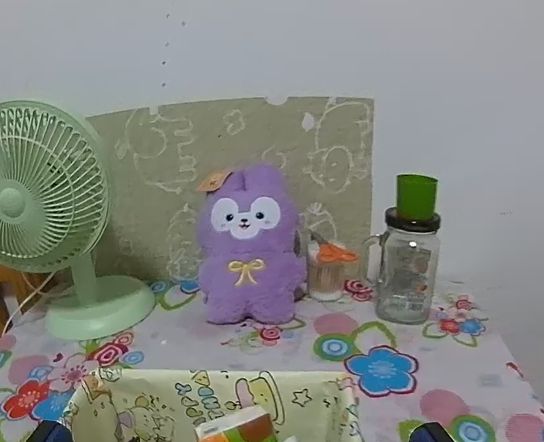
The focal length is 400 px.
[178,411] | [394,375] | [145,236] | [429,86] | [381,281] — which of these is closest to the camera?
[178,411]

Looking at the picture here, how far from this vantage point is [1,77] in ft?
1.857

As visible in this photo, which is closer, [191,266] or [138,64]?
[138,64]

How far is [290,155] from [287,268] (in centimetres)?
18.1

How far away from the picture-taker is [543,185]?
1.920 feet

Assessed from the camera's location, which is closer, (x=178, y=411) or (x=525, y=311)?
(x=178, y=411)

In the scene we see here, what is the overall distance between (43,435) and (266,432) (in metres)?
0.193

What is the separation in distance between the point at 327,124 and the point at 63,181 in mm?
372

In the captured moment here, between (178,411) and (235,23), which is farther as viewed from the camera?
(235,23)

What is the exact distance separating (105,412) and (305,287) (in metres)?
0.389

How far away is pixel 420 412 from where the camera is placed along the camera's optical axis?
1.137ft

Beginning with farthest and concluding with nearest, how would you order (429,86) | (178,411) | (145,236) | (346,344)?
(145,236)
(429,86)
(346,344)
(178,411)

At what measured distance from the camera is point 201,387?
0.884ft

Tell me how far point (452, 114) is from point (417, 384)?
1.330 ft

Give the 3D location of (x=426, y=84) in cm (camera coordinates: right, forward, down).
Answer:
(23.2, 56.0, -21.5)

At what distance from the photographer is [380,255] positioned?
20.27 inches

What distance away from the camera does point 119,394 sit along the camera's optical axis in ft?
0.899

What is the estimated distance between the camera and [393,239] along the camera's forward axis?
493 millimetres

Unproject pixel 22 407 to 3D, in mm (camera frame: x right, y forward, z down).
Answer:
(-281, 354, 197)

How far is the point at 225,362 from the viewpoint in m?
0.440

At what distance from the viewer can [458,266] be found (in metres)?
0.635

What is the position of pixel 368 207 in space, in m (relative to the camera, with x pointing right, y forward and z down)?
(0.149, 0.619, -0.024)

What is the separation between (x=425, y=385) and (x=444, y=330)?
5.01 inches
